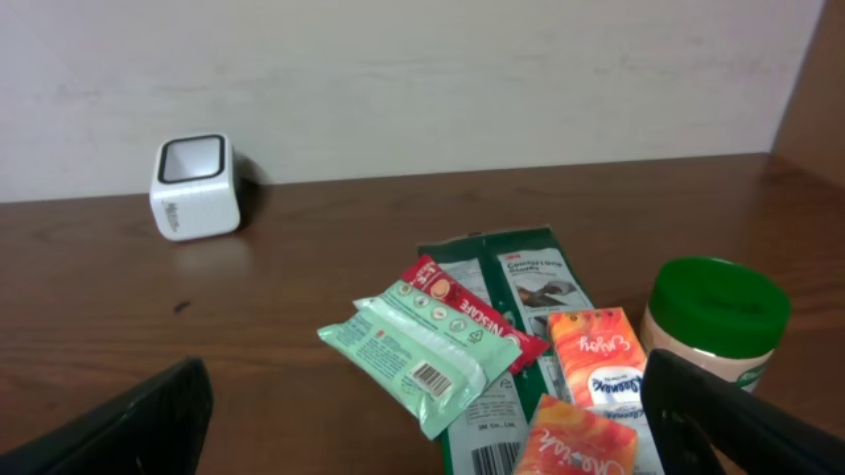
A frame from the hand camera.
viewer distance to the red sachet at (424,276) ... 0.38 m.
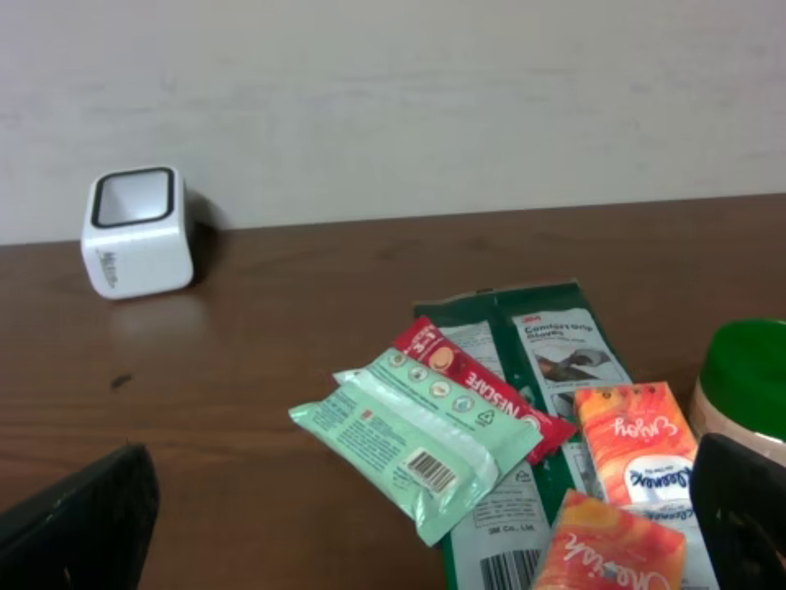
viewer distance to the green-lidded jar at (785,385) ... 0.24 m.
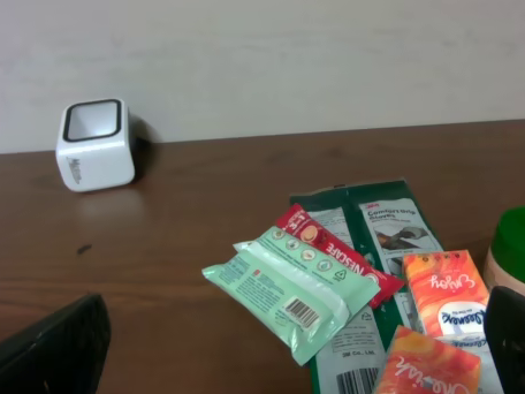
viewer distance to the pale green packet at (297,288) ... 0.29 m.
